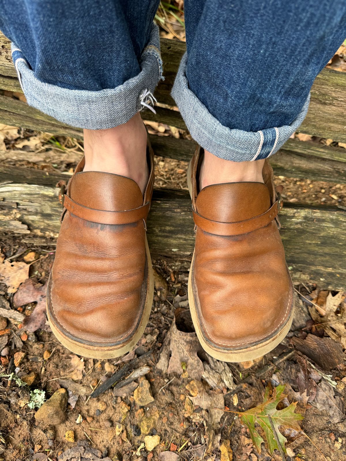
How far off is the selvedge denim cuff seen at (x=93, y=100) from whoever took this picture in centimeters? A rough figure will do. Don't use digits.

Thirty-seven centimetres

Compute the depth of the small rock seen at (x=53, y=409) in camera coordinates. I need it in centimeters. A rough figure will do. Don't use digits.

Forty-eight centimetres

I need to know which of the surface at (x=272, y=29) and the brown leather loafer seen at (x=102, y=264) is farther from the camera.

The brown leather loafer seen at (x=102, y=264)

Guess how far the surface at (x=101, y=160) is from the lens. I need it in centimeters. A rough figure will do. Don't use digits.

Forty-seven centimetres

